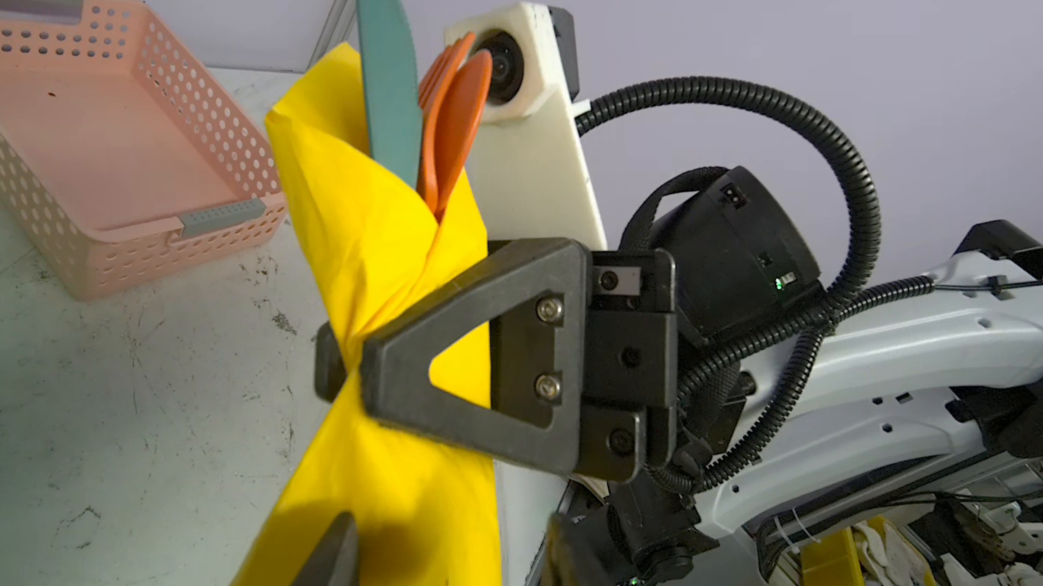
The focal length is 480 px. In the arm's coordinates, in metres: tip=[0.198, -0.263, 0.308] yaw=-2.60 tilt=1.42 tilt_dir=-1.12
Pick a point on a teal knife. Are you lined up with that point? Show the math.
Teal knife: pixel (382, 22)
Going straight down, the gripper lands at: (425, 567)
Gap right in the picture ≈ -0.053 m
Gap up in the picture ≈ 0.073 m
Picture right, in the arm's axes = (cos(yaw), sin(yaw)) = (cos(-2.60), sin(-2.60)) = (-0.857, -0.516)
Picture up, in the arm's axes = (-sin(yaw), cos(yaw)) = (0.516, -0.857)
Move = gap right × picture right + gap up × picture up = -0.053 × (-0.857, -0.516) + 0.073 × (0.516, -0.857) = (0.083, -0.035) m
New position = tip + move = (0.198, -0.263) + (0.083, -0.035) = (0.281, -0.298) m
Distance to move = √(0.083² + (-0.035)²) = 0.090 m
Lined up (within 0.02 m)? 0.090 ≥ 0.02, so no
